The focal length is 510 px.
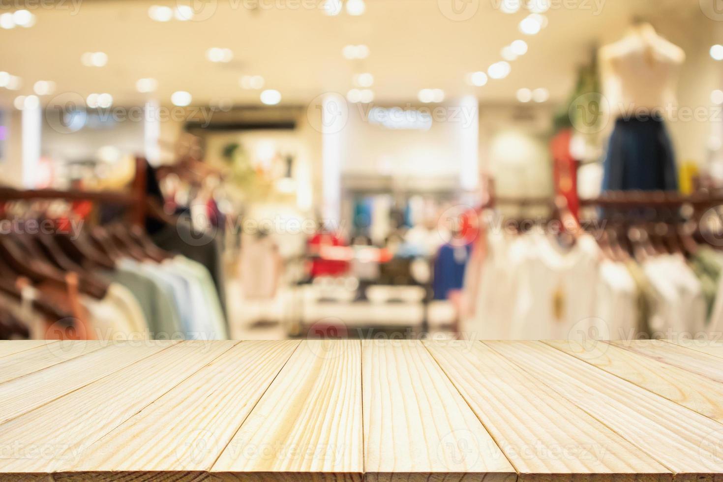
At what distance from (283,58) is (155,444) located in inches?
260

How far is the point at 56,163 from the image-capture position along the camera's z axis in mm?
9602

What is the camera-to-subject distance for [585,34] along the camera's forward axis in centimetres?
544

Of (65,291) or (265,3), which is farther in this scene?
(265,3)

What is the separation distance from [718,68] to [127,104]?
8699 millimetres

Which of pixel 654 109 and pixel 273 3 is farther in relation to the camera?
pixel 273 3

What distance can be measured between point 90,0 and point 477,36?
388cm

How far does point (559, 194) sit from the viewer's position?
1926 mm

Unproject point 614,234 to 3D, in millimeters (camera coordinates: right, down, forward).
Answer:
(981, -24, 1970)

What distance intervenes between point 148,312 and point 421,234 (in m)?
4.82

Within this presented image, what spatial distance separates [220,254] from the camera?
224 centimetres

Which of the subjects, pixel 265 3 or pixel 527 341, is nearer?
pixel 527 341

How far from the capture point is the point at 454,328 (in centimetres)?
364

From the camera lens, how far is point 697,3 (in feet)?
14.4

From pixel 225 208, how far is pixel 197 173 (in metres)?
2.37

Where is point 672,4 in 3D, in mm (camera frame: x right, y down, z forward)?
(2691, -2048, 4402)

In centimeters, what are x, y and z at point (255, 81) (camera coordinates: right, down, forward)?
(-159, -238, 759)

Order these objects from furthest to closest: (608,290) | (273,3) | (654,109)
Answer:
(273,3)
(654,109)
(608,290)

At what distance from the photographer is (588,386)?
1.86ft

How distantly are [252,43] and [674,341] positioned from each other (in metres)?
5.94

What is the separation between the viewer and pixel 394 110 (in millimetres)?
8664

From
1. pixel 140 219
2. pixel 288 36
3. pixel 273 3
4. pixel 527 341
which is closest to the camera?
pixel 527 341

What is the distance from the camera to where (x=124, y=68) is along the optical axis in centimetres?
692
